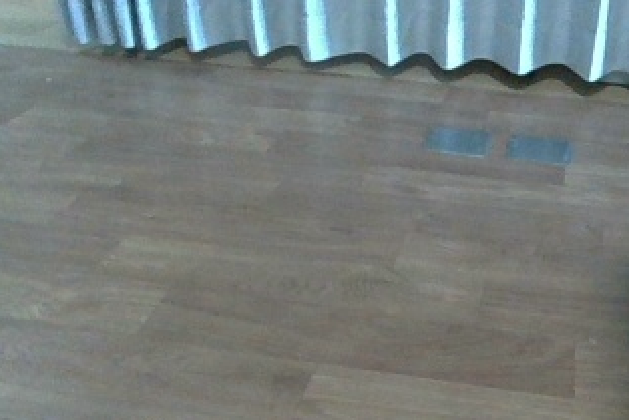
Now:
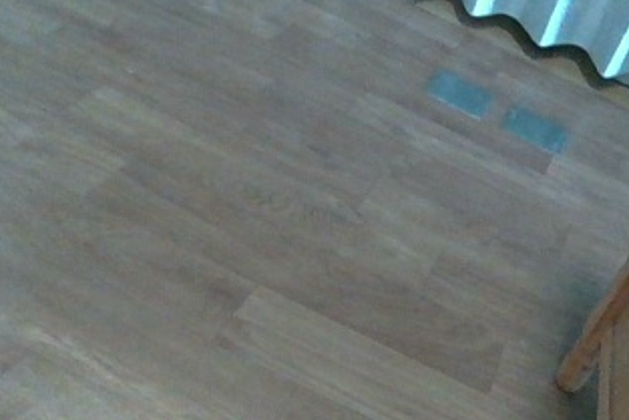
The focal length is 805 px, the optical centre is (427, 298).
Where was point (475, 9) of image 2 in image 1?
[448, 63]
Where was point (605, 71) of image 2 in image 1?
[590, 76]
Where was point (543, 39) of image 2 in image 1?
[521, 67]
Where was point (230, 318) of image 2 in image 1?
[300, 400]
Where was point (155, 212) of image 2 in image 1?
[204, 328]
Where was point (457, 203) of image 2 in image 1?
[486, 236]
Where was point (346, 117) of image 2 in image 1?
[358, 193]
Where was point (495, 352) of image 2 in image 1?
[567, 358]
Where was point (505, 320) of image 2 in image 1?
[567, 326]
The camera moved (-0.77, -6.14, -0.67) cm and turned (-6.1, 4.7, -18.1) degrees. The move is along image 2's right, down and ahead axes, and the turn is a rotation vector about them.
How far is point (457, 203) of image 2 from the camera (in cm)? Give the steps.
Match in image 1: (486, 236)
Lens distortion: small
Corrected for the turn = (486, 236) rotated by (6.1, -4.7, 18.1) degrees = (451, 162)
Disparity in y = 162 - 203 = -41 px
Pixels from centre = 162 - 298 = -136 px
Depth = (focal length * move down - pixels from centre * move ahead) / disparity = (805 * (-6.14) - (-136) * (-0.67)) / (-41) = (-4942.7 - 91.12) / (-41) = -5033.82 / (-41) = 122.8 cm
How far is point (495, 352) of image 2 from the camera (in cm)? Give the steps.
Match in image 1: (567, 358)
Lens distortion: small
Corrected for the turn = (567, 358) rotated by (6.1, -4.7, 18.1) degrees = (489, 303)
Disparity in y = 303 - 352 = -49 px
Pixels from centre = 303 - 298 = 5 px
Depth = (focal length * move down - pixels from centre * move ahead) / disparity = (805 * (-6.14) - 5 * (-0.67)) / (-49) = (-4942.7 - (-3.35)) / (-49) = -4939.35 / (-49) = 100.8 cm
